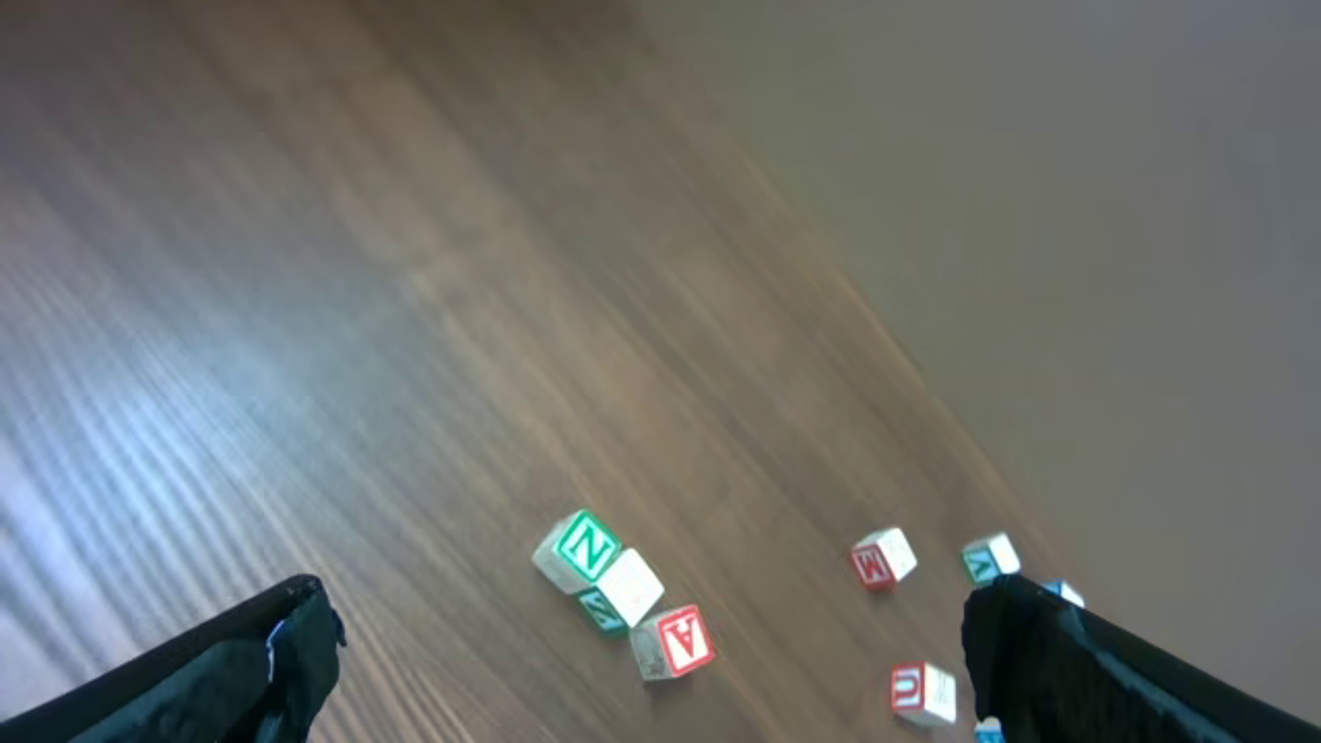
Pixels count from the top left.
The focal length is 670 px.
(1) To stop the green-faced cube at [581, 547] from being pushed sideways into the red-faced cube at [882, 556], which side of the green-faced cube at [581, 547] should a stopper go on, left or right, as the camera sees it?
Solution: right
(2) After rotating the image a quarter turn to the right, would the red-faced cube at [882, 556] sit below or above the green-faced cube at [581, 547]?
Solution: below
